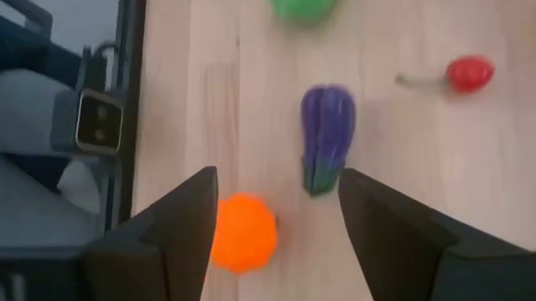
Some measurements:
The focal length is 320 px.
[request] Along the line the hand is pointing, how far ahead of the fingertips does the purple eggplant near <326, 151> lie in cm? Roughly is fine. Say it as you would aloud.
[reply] nine centimetres
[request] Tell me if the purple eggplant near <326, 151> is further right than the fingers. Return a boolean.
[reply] true
